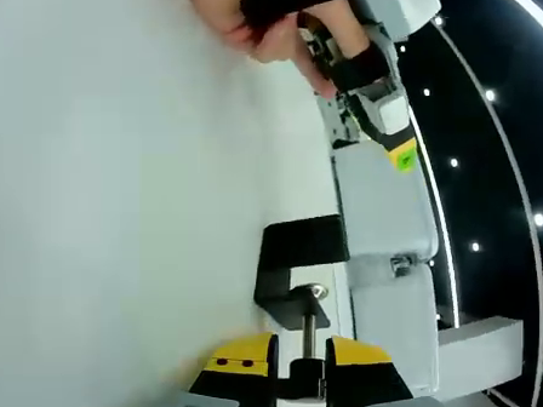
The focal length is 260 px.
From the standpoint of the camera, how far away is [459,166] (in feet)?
11.436

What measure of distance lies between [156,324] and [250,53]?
17.1 cm

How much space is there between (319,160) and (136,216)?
0.492 metres

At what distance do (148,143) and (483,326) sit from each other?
3613mm

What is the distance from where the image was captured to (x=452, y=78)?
303.2cm

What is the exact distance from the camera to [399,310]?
0.615 meters

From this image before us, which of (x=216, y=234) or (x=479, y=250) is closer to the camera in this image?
(x=216, y=234)

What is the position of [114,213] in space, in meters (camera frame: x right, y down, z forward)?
(-0.047, 0.003, 0.066)

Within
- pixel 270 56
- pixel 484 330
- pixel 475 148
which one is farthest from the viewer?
pixel 475 148

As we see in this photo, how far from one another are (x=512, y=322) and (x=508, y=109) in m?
2.594

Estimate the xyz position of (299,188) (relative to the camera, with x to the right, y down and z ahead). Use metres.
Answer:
(0.035, -0.019, 0.313)

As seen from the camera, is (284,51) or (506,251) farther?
(506,251)

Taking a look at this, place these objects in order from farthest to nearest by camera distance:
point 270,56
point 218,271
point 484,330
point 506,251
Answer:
point 506,251, point 484,330, point 270,56, point 218,271

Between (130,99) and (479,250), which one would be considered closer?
(130,99)

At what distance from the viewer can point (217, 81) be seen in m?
0.143

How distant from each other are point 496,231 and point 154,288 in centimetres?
417.9

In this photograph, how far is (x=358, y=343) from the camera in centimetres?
8.9

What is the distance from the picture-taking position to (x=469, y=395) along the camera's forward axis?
7.398 feet

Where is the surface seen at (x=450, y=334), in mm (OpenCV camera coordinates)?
(2108, 1604, 2224)

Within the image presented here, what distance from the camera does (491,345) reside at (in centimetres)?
168.9

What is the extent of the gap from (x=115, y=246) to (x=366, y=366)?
9.1 cm

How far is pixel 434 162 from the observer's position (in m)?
4.178

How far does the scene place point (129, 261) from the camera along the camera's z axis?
0.068 meters
